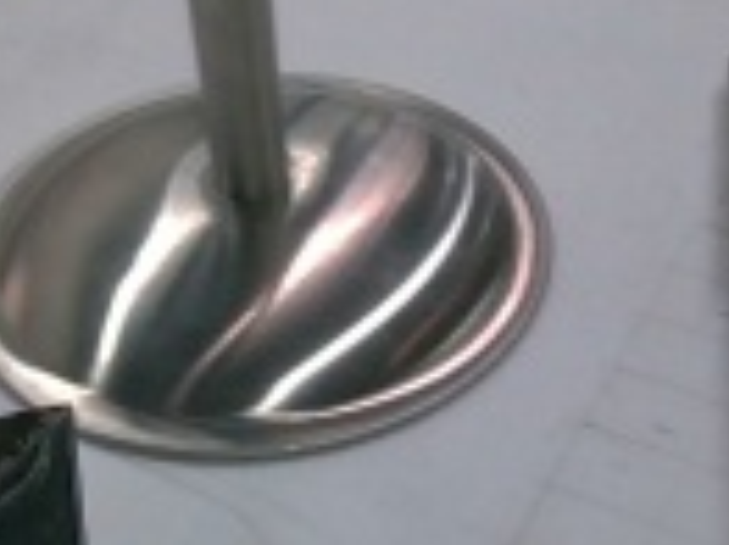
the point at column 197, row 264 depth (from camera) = 11.5 inches
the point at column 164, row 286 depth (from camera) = 11.3 inches
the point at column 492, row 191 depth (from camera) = 12.6 inches
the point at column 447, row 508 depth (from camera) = 9.7 inches
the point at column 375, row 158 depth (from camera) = 12.8 inches
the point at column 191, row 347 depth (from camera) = 10.9 inches
